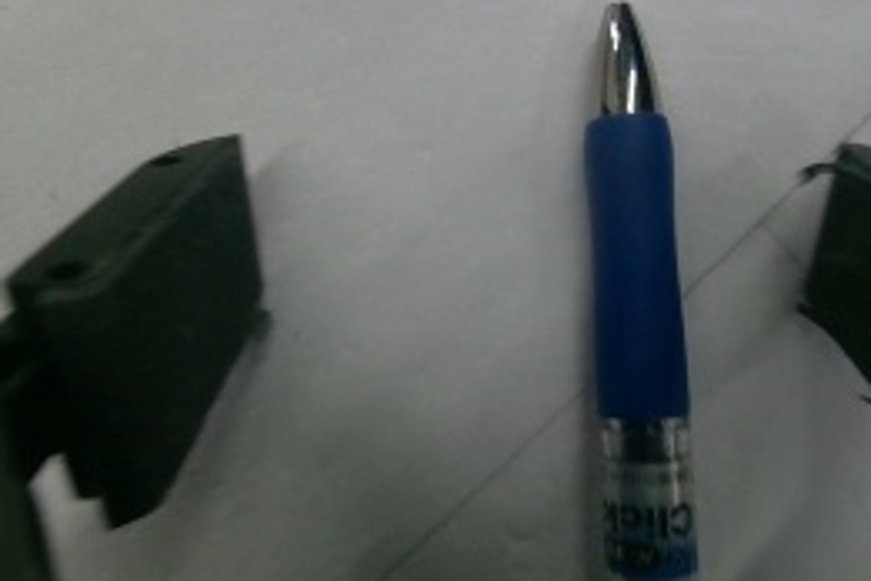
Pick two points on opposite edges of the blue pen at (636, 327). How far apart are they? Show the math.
True size ≈ 1.1 cm
Edges: (596, 330), (683, 325)
Apparent size = √((683 - 596)² + (330 - 325)²) = 87 px
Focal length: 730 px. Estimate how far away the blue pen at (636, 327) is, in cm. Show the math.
Depth = focal length × true size / apparent size = 730 × 1.1 / 87 = 9.2 cm
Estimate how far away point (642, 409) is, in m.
0.089
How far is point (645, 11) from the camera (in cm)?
10.4
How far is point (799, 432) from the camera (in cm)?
10.1
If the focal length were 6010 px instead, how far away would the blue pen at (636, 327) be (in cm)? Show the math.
Depth = focal length × true size / apparent size = 6010 × 1.1 / 87 = 76.0 cm
